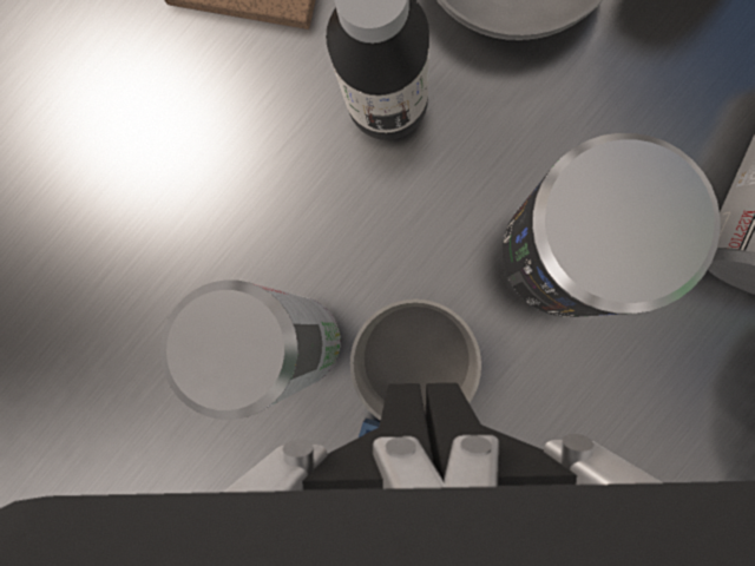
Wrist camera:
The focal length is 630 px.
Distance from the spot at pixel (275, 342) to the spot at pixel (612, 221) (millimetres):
141
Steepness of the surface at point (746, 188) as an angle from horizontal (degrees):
74
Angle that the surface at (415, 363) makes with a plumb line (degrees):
90
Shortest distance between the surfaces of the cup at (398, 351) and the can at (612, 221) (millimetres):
36
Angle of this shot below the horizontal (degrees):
84
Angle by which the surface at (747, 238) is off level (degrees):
51
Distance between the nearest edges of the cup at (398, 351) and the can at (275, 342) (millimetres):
12
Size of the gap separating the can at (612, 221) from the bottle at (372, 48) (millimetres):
77
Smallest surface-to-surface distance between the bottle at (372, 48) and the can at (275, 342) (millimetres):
102
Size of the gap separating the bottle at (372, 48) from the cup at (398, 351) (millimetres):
97
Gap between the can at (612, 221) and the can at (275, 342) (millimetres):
101
